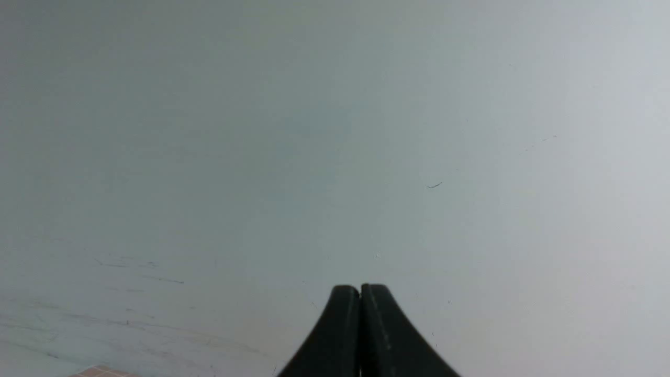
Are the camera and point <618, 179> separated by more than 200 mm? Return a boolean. true
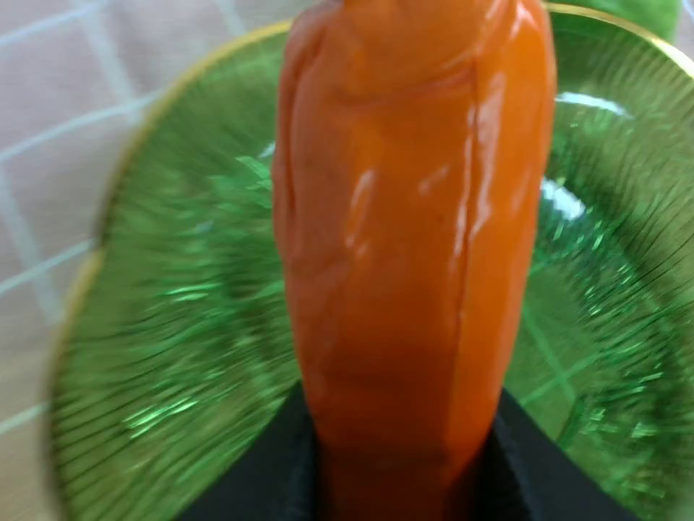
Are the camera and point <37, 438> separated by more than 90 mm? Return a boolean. true
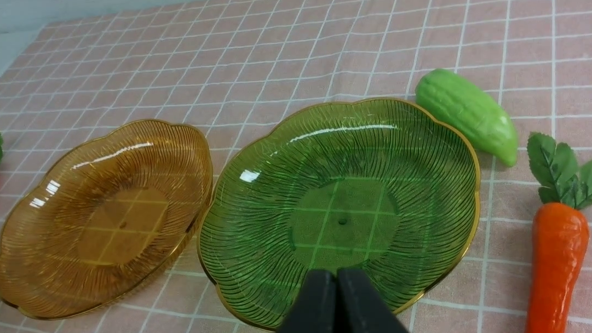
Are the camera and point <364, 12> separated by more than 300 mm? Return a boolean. true
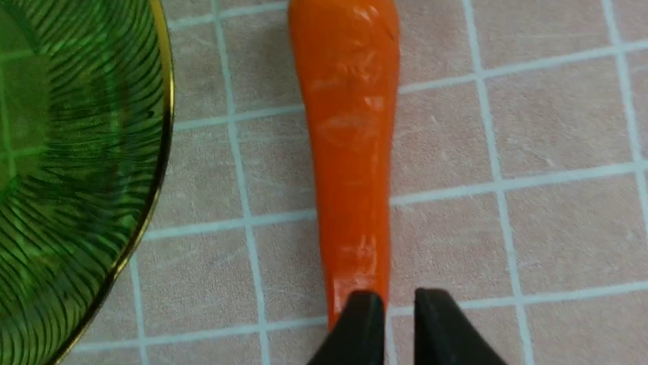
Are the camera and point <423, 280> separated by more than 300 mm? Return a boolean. false
